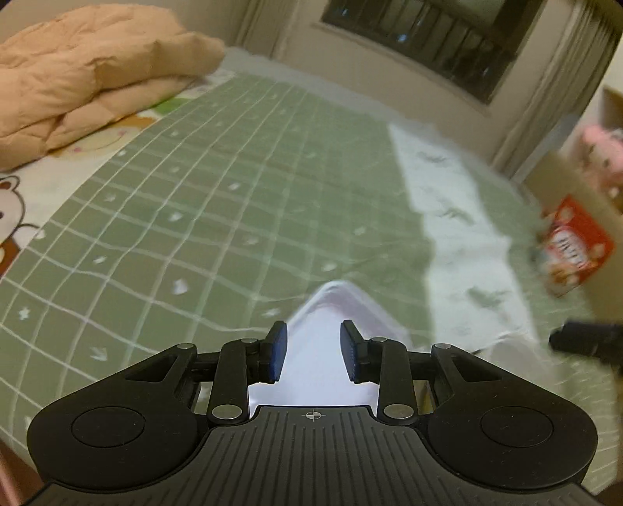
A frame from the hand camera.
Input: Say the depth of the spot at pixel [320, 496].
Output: I'd say 37mm.
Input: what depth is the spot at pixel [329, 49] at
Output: Roughly 1711mm from the viewpoint.
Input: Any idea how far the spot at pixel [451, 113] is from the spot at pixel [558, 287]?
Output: ~1767mm
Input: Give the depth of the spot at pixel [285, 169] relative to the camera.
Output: That's 492mm.
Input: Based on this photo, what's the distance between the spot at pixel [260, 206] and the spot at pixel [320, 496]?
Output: They're about 387mm apart.
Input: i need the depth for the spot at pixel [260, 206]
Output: Roughly 401mm.
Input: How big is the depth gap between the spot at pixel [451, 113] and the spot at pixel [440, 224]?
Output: Close to 1290mm.
